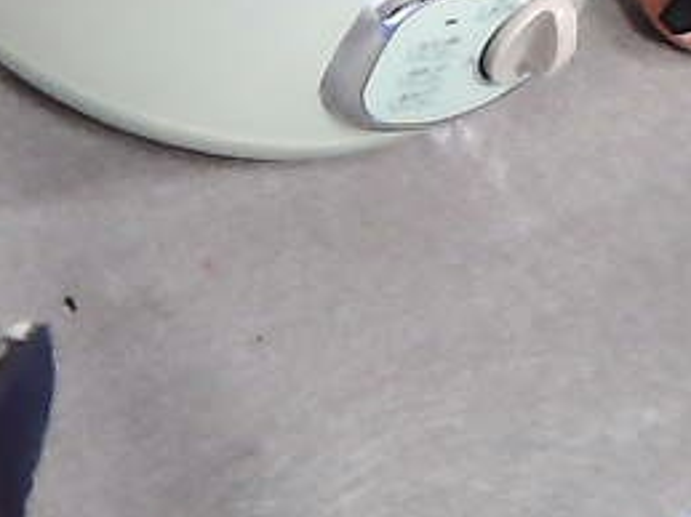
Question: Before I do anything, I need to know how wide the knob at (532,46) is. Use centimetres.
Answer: Probably around 3.3 centimeters.

